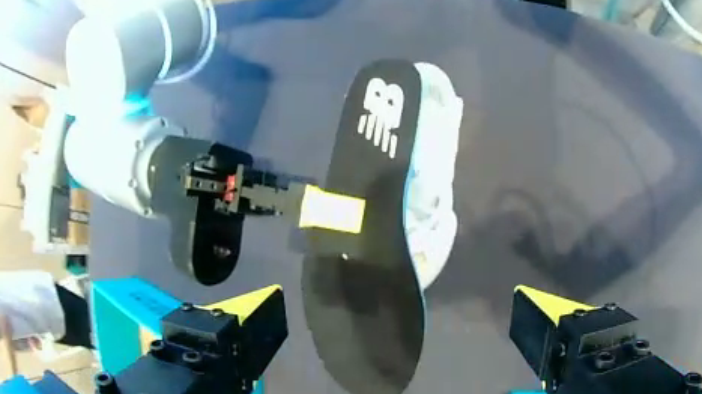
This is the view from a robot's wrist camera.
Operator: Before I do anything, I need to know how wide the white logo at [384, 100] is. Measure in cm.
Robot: About 2.9 centimeters
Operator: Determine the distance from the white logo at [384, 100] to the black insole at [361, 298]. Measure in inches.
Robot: About 5.5 inches
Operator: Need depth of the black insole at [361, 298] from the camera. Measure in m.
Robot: About 0.204 meters
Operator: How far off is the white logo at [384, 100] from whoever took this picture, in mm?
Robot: About 226 millimeters
